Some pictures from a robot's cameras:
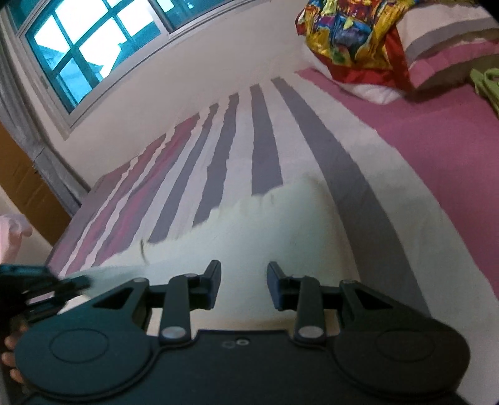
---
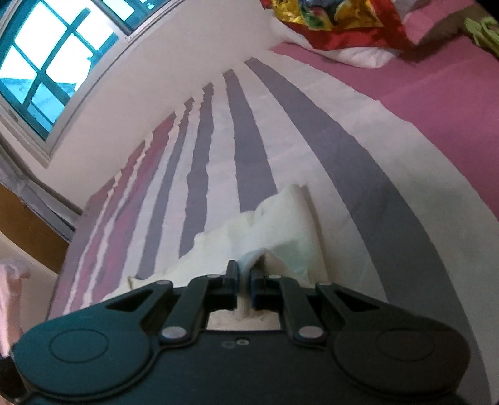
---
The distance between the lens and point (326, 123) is 0.267 m.
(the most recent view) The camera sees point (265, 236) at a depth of 0.198 m.
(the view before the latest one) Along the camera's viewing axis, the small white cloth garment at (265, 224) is 0.254 m out.
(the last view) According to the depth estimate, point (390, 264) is 0.135 m from the camera.
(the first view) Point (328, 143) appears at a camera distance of 0.338 m.
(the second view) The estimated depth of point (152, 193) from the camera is 0.495 m.
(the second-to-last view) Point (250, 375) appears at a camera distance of 0.042 m.
